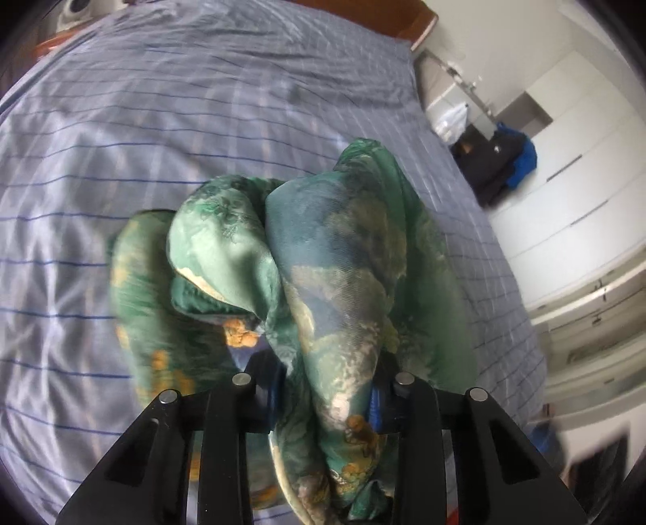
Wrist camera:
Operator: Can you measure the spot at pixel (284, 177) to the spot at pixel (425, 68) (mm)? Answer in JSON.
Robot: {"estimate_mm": 2032}
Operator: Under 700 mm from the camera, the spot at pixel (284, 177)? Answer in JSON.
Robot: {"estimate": true}
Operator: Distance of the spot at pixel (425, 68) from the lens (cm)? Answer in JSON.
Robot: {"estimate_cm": 136.0}
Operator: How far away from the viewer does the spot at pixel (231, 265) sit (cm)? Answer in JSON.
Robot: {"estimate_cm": 10.5}
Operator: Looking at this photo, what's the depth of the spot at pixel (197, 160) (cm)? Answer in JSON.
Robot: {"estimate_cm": 25.5}
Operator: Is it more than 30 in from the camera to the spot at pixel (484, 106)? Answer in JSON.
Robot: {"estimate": true}
